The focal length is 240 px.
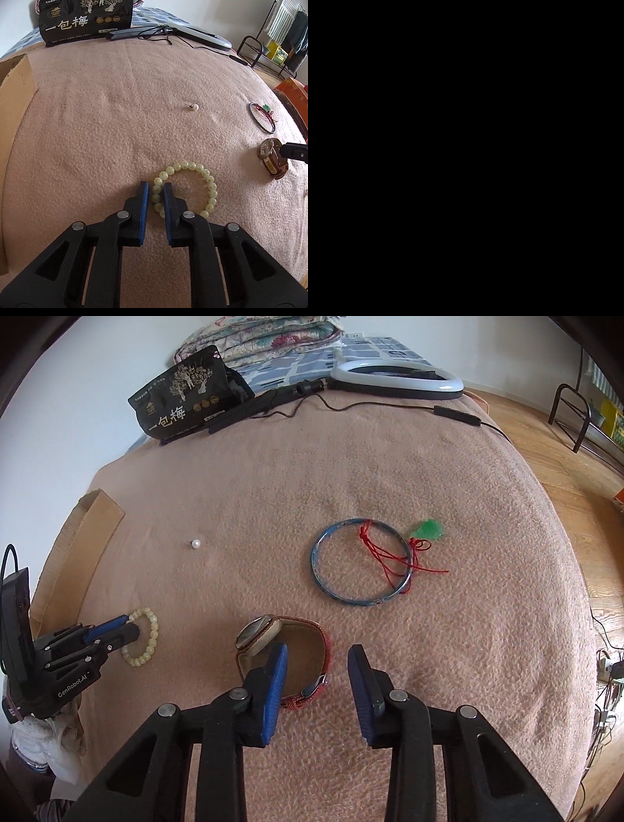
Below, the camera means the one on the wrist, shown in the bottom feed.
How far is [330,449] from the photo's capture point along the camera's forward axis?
228 mm

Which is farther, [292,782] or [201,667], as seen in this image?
[201,667]

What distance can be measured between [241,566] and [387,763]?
0.17 meters

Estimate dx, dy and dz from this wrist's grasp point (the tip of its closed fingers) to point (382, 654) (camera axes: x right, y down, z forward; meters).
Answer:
(0.040, 0.005, 0.007)

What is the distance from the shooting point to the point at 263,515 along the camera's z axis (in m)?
0.20

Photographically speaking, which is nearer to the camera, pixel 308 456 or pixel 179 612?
pixel 179 612

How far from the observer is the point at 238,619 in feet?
0.54

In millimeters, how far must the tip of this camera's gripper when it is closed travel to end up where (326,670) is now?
17

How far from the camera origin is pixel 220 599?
0.17 meters

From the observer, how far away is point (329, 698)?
0.433 ft

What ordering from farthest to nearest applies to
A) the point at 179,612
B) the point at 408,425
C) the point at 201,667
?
the point at 408,425, the point at 179,612, the point at 201,667

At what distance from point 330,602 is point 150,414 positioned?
20.25 inches

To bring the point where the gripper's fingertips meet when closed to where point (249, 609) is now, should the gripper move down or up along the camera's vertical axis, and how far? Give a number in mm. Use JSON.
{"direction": "up", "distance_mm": 20}

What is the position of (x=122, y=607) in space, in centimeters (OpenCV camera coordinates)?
(-21.0, 2.3, 20.1)

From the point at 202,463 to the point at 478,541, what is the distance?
0.34 meters

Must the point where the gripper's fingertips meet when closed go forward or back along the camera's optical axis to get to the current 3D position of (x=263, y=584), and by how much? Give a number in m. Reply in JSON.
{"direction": "forward", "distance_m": 0.044}

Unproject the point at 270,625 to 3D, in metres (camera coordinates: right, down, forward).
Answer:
(-0.026, 0.024, 0.142)

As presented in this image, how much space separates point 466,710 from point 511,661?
0.09 m

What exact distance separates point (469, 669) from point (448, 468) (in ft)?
0.60

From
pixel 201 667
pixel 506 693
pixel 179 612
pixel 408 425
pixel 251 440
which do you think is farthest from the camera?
pixel 251 440

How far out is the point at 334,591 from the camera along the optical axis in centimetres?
15.8

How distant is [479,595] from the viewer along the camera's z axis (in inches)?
5.33

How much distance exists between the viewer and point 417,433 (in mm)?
217

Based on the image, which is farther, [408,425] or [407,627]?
[408,425]

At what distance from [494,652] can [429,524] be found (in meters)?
0.10

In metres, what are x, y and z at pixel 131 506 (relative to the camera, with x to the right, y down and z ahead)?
(-0.294, -0.129, 0.290)

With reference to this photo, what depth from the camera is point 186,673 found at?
15.6 centimetres
